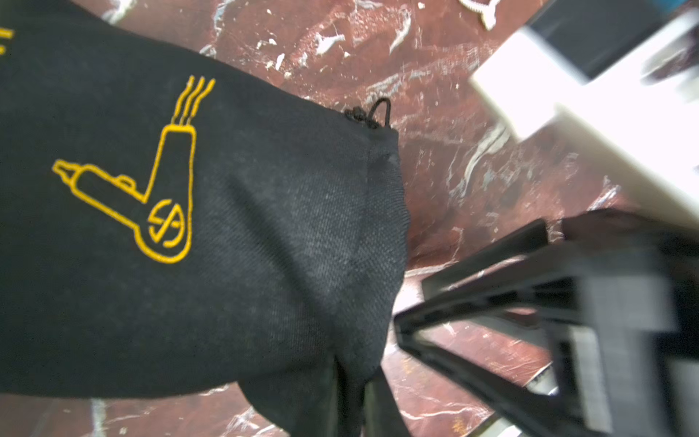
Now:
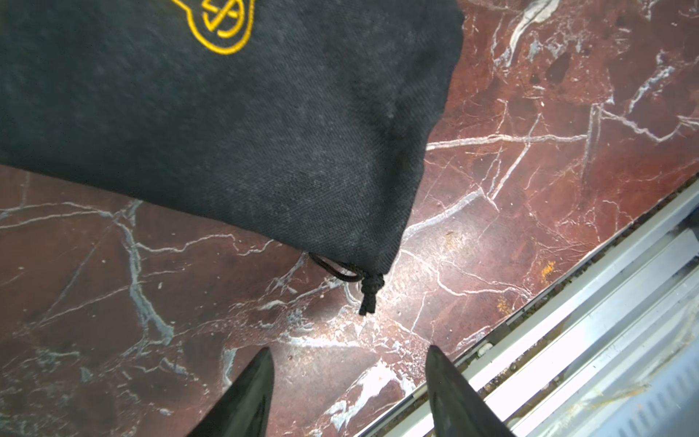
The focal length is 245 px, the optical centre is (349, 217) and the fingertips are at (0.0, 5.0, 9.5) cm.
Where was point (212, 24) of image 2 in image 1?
[157, 236]
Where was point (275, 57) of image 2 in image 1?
[221, 261]
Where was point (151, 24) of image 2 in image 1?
[101, 250]
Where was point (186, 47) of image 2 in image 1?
[134, 263]
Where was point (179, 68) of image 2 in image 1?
[124, 286]
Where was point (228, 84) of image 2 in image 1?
[177, 293]
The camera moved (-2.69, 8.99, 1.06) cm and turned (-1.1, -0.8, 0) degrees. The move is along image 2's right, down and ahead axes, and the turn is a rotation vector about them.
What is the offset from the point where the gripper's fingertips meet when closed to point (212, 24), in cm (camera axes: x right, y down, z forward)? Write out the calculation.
Match in image 1: (157, 236)
Lens distortion: small
Corrected for the turn = (157, 236) rotated by (1.1, 0.8, 0) degrees = (163, 231)
Disparity in y = 231 - 24 = 207 px
Pixels from centre = 231 - 217 = 14 px
Depth = (focal length · move down - pixels from centre · move ahead) / disparity = (245 · 8.99 - 14 · 1.06) / 207 = (2202.55 - 14.84) / 207 = 2187.71 / 207 = 10.6 cm
Right of the camera ≈ -5.9 cm
Down from the camera ≈ -7.8 cm
From the fingertips = (right, down, depth) - fingertips = (-5.9, -7.8, 10.6) - (0.0, 5.0, 9.5) = (-5.9, -12.8, 1.1) cm
Would closing now pinch that exact spot? no
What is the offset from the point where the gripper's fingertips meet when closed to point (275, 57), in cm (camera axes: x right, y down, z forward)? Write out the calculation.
Match in image 1: (221, 261)
Lens distortion: small
Corrected for the turn = (221, 261) rotated by (1.1, 0.8, 0) degrees = (226, 256)
Disparity in y = 256 - 57 = 199 px
Pixels from centre = 256 - 217 = 39 px
Depth = (focal length · move down - pixels from centre · move ahead) / disparity = (245 · 8.99 - 39 · 1.06) / 199 = (2202.55 - 41.34) / 199 = 2161.21 / 199 = 10.9 cm
Right of the camera ≈ -3.3 cm
Down from the camera ≈ -6.7 cm
From the fingertips = (right, down, depth) - fingertips = (-3.3, -6.7, 10.9) - (0.0, 5.0, 9.5) = (-3.3, -11.7, 1.4) cm
Would closing now pinch that exact spot? no
